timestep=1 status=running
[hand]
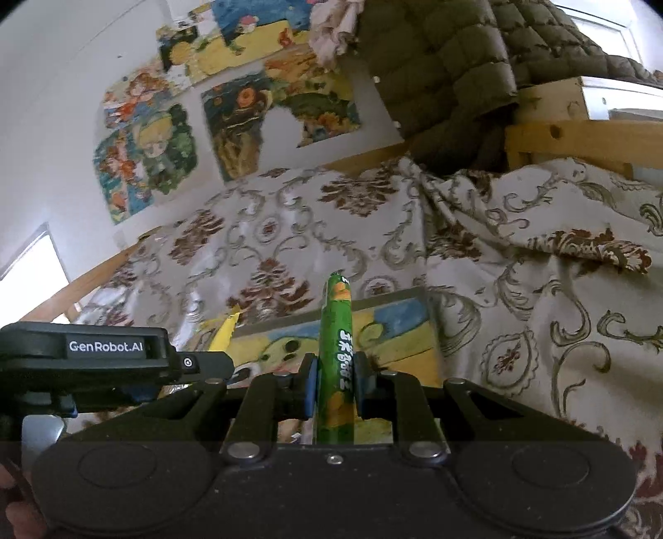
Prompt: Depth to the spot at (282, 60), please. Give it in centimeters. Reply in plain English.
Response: That's 86.2 centimetres.

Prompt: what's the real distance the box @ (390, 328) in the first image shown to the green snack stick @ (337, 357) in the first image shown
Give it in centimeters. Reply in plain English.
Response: ~23.9 centimetres

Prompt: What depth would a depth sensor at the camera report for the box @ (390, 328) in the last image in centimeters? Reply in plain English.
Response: 35.7 centimetres or so.

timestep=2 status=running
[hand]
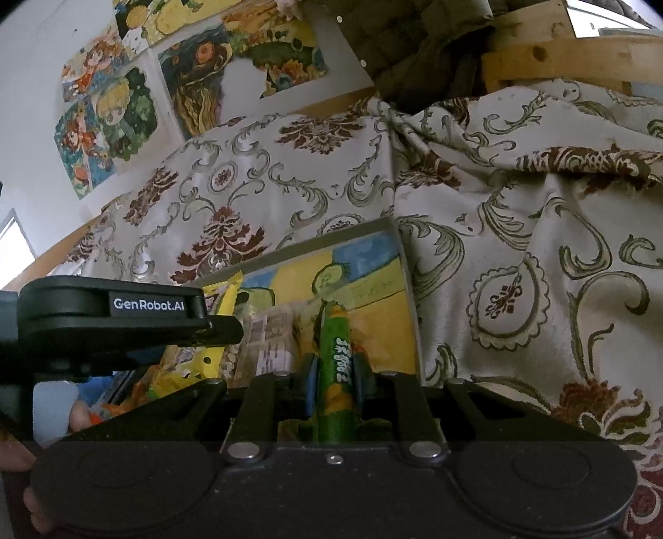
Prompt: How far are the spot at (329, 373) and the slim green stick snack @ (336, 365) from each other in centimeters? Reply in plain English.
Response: Looks like 0.5 centimetres.

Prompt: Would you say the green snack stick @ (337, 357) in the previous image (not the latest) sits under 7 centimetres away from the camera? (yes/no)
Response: No.

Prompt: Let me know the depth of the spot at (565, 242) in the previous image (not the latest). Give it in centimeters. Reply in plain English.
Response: The spot at (565, 242) in the previous image (not the latest) sits about 25.0 centimetres away.

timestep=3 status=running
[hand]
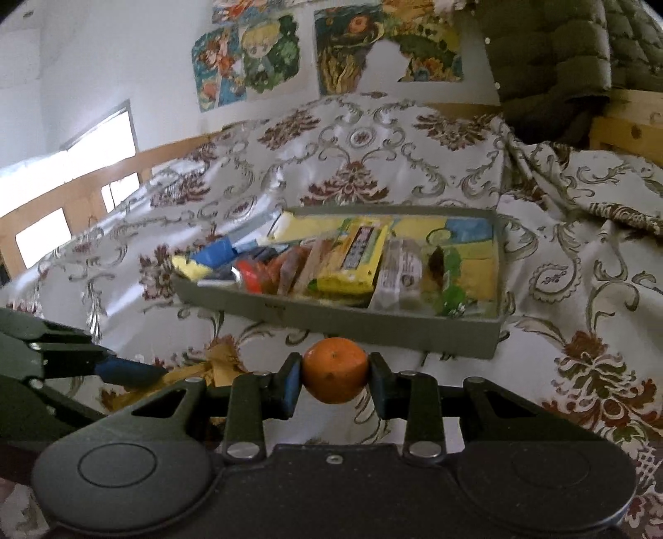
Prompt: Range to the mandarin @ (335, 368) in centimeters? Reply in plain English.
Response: Its depth is about 12.7 centimetres.

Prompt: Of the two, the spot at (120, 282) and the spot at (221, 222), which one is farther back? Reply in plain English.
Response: The farther one is the spot at (221, 222).

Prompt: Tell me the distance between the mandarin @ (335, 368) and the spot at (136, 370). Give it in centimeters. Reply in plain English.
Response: 13.8 centimetres

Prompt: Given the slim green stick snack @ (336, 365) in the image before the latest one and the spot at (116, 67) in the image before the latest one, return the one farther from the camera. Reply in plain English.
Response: That would be the spot at (116, 67) in the image before the latest one.

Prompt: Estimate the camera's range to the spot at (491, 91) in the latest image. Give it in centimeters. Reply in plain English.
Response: Somewhere near 83.7 centimetres.

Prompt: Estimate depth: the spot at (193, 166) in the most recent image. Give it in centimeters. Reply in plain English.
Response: Its depth is about 73.7 centimetres.

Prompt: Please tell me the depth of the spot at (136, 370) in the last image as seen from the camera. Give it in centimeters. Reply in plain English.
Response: Looks like 16.7 centimetres.

